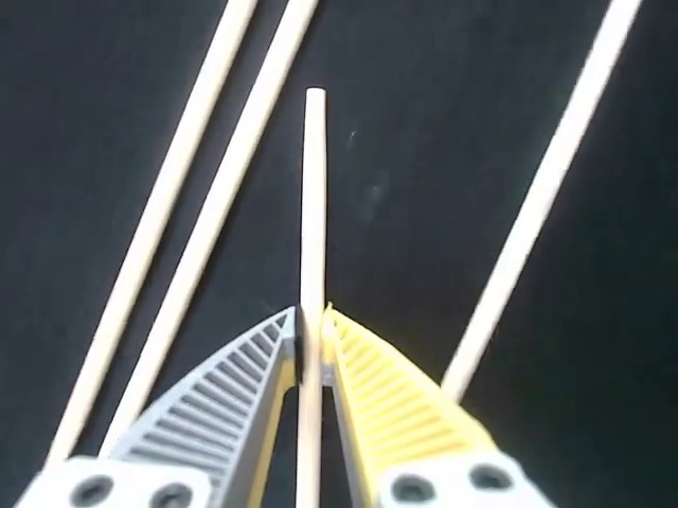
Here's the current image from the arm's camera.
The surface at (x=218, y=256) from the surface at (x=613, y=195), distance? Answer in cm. 12.3 cm
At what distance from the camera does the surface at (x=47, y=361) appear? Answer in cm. 16.8 cm
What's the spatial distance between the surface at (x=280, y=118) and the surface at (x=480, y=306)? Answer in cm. 8.6 cm
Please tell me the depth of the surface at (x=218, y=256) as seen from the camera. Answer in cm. 15.7 cm
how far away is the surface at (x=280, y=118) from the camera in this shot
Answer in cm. 14.8 cm
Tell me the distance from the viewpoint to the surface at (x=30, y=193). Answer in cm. 15.9 cm
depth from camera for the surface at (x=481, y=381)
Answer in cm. 15.5 cm
